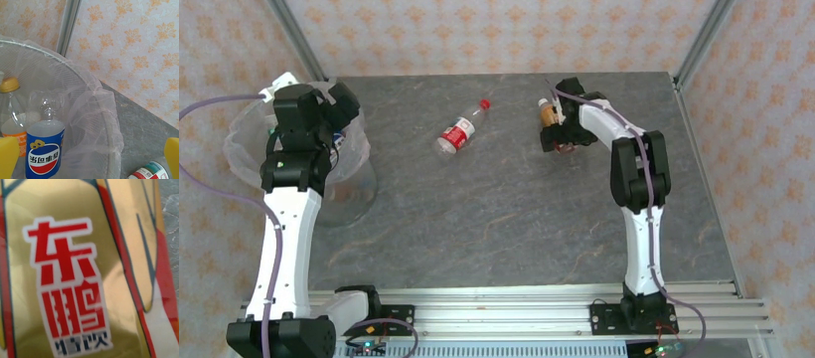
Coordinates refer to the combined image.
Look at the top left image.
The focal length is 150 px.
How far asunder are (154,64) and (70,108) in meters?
0.376

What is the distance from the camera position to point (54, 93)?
0.786ft

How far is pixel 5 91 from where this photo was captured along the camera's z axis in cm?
23.4

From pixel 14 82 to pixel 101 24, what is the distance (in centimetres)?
36.4

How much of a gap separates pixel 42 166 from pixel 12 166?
0.503ft

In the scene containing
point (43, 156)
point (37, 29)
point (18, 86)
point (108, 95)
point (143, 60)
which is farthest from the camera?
point (143, 60)

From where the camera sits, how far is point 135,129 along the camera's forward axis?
53.3 cm

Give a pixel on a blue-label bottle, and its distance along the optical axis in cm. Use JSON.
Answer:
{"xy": [45, 149], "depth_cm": 21.4}

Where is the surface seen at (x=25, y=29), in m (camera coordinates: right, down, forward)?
(-0.163, -0.153, 0.371)

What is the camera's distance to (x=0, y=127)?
0.843ft

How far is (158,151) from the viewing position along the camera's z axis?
507 millimetres

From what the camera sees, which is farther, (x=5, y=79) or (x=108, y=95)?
(x=5, y=79)

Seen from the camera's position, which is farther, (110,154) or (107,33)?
(107,33)

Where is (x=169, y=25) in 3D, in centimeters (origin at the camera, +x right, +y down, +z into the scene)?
(22.3, -17.9, 40.6)

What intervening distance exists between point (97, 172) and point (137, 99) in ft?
1.621

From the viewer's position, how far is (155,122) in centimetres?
58.5

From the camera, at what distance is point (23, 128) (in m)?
0.253

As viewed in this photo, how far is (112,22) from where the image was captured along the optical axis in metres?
0.472
